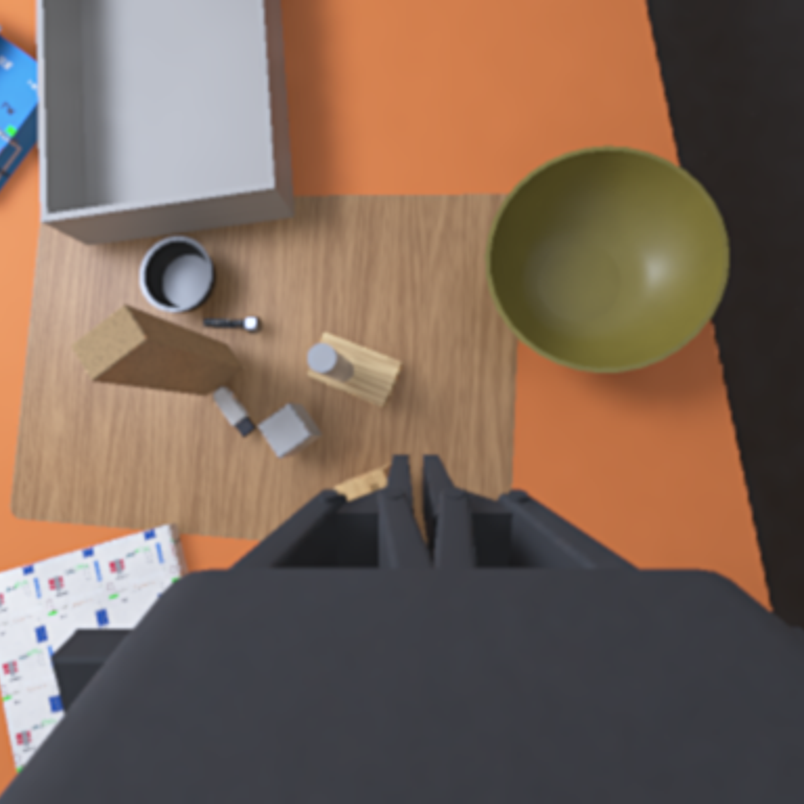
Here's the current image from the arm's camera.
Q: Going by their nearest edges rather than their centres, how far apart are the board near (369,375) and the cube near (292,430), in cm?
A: 2 centimetres.
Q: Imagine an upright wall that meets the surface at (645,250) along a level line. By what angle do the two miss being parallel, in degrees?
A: 50°.
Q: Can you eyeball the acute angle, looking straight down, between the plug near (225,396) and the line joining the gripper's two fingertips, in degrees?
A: 51°.
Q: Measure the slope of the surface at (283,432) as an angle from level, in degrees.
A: 0°.
